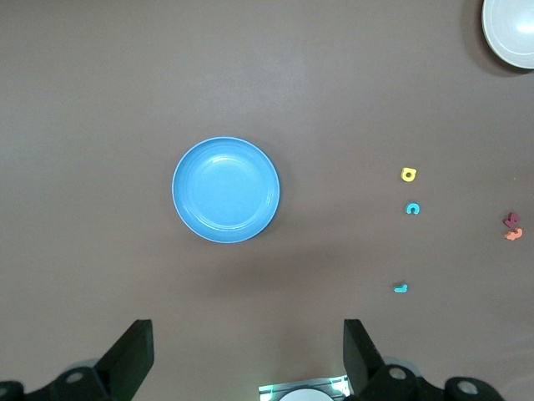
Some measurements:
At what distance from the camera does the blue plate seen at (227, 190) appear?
It's 0.612 m away.
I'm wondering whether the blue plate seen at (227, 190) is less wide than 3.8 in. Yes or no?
no
